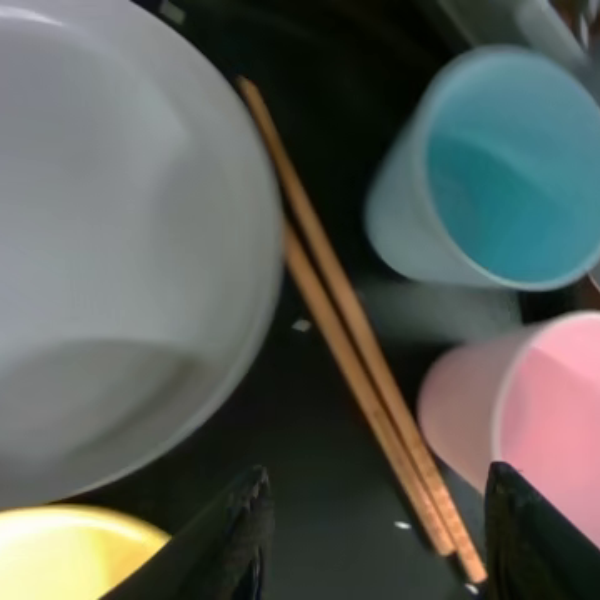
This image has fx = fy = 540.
depth at the yellow bowl at pixel (54, 552): 19 centimeters
the yellow bowl at pixel (54, 552) lateral side vs the fingertips: left
Image up/down needed from the gripper's centerline for the yellow bowl at pixel (54, 552): down
